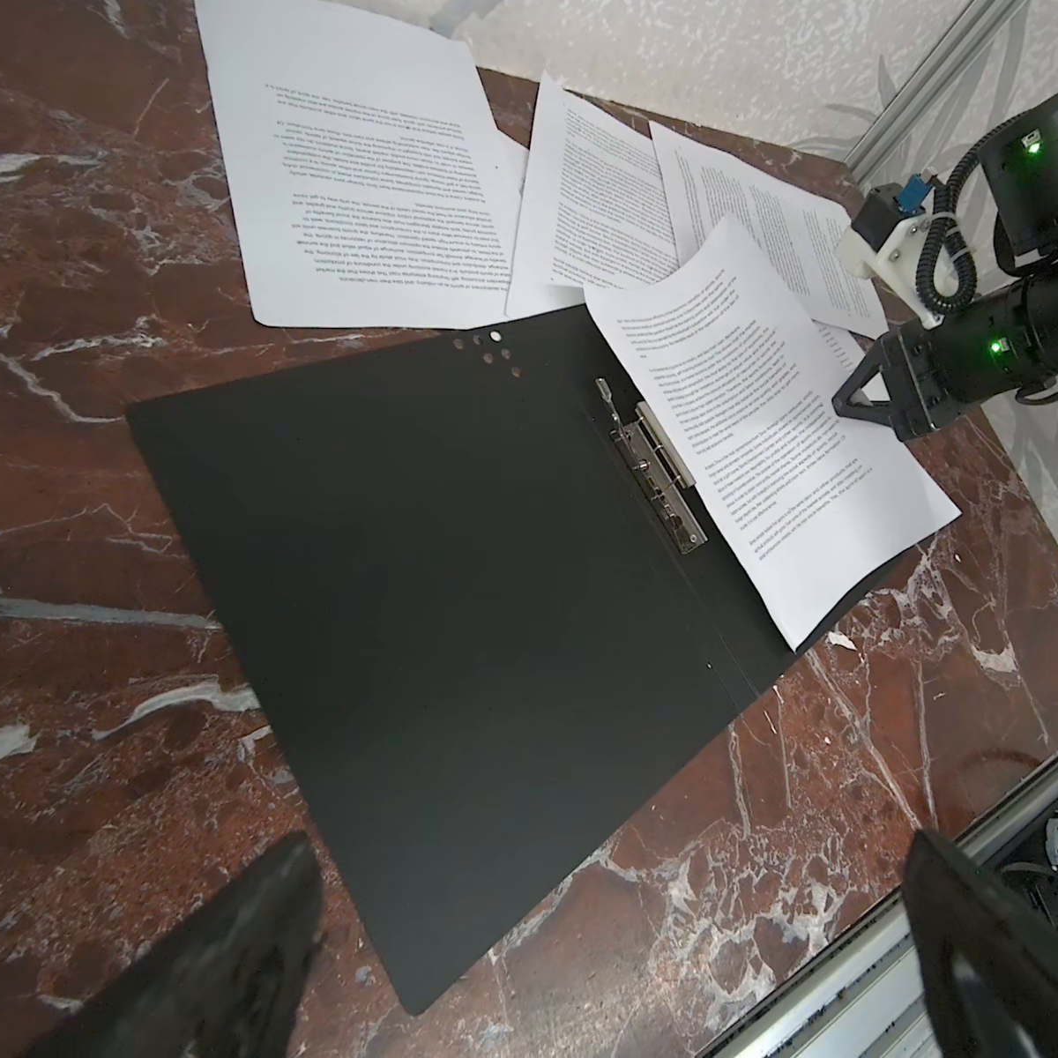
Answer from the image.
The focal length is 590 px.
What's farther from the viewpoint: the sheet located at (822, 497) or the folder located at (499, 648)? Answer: the sheet
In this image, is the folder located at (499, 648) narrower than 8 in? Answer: no
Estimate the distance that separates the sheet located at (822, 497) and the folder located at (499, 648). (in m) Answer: 0.293 m
